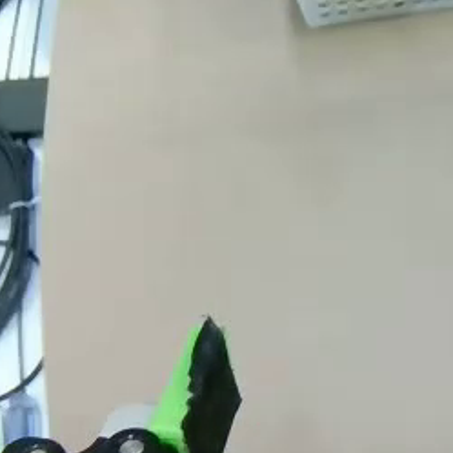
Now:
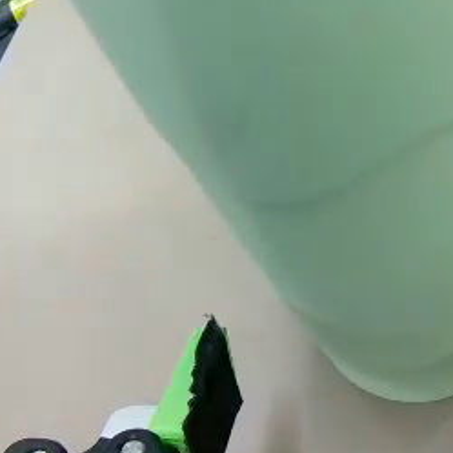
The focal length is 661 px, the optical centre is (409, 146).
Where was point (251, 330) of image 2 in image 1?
[358, 299]
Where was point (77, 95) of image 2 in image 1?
[153, 97]
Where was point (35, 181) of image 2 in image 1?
[140, 181]
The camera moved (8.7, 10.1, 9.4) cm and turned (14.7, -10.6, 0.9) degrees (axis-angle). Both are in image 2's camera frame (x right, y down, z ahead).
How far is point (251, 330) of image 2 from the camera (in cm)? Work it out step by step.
In image 1: (358, 299)
Lens distortion: too large to triangulate
Estimated depth ≈ 20.8 cm
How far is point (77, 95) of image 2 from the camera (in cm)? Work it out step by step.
In image 1: (153, 97)
Lens distortion: too large to triangulate
Estimated depth ≈ 31.2 cm
